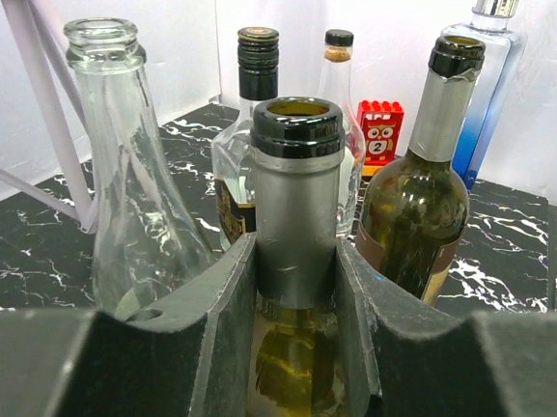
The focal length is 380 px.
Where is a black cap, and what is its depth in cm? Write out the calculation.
Position in the image: (292, 127)
Edge pixels: (252, 127), (343, 127)
Size in the image = 343 - 252 = 91 px
Actual size ≈ 2.6 cm
Depth = focal length * actual size / size in the image = 380 * 2.6 / 91 = 10.9 cm
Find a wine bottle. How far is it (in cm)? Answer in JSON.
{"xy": [296, 389], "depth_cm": 13.1}
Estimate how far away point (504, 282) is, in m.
0.459
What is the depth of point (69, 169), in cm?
41.0
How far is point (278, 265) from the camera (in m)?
0.123
